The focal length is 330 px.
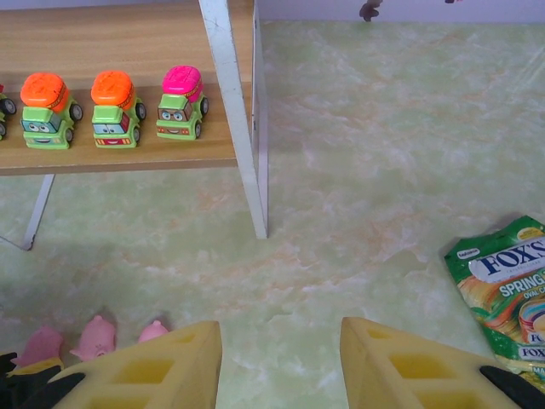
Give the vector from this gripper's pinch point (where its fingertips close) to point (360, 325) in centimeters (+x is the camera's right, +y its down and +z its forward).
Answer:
(2.0, -0.6, -1.0)

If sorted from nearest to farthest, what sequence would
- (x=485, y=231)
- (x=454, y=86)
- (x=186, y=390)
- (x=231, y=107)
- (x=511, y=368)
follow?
(x=186, y=390)
(x=231, y=107)
(x=511, y=368)
(x=485, y=231)
(x=454, y=86)

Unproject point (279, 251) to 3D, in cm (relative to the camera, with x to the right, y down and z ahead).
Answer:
(0.6, 5.3, 38.0)

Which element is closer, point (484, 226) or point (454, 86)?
point (484, 226)

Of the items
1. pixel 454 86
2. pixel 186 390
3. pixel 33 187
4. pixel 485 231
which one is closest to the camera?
pixel 186 390

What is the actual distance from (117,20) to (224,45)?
237 millimetres

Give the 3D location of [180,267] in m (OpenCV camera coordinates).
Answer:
(-0.107, 0.070, 0.375)

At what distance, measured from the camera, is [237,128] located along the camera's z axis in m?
0.209

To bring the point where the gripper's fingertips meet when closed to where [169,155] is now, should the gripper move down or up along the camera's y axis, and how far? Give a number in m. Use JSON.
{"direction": "up", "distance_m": 0.073}

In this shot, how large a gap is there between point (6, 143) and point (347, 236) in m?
0.332

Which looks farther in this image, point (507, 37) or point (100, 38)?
point (507, 37)

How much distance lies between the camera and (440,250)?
1.228 ft

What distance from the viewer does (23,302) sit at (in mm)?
362

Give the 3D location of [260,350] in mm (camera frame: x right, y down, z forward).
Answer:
(-15, 147, 333)

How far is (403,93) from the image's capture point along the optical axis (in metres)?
0.482

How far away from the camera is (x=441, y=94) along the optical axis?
1.572ft

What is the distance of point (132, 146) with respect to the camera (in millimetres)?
246

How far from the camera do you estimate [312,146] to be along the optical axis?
1.457 ft

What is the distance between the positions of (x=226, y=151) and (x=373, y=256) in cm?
21.7

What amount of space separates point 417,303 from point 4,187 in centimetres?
52.8

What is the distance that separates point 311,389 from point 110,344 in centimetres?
20.2

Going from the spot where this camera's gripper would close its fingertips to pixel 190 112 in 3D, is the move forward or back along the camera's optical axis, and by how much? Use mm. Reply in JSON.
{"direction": "forward", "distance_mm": 146}

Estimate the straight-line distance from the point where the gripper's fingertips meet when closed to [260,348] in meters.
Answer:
0.265

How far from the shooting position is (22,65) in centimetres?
29.8

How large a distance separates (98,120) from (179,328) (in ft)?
0.749

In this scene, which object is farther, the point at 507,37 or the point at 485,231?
the point at 507,37

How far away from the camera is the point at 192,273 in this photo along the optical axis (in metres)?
0.372
